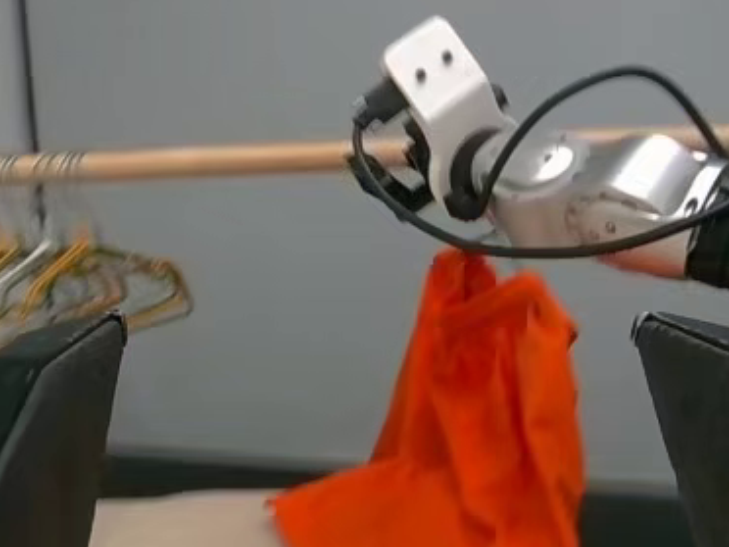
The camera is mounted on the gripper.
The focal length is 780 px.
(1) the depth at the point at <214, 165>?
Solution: 69.4 cm.
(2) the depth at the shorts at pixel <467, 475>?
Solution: 60.8 cm.
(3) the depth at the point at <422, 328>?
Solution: 65.9 cm.
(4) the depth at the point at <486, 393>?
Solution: 62.0 cm.
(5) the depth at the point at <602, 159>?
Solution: 39.7 cm.
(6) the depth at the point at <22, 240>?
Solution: 70.5 cm.
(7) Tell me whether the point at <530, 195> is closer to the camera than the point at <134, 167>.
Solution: Yes.
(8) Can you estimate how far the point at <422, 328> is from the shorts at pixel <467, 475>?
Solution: 12.7 cm.
